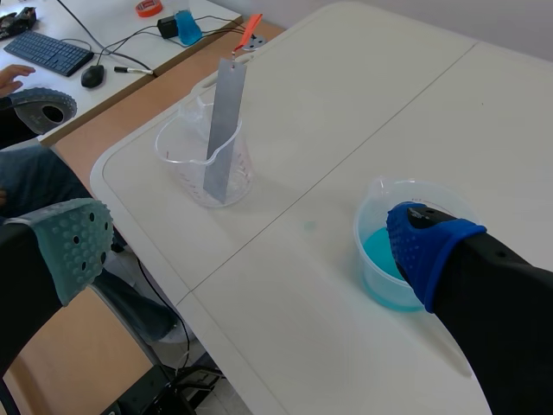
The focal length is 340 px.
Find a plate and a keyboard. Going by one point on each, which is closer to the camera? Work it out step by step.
Plate: pixel (223, 130), depth ≈ 36.5 cm
Keyboard: pixel (43, 52), depth ≈ 111.9 cm
Depths: 36.5 < 111.9
Closer: plate
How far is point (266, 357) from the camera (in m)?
0.30
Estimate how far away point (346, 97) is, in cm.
47.1
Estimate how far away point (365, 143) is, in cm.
42.1
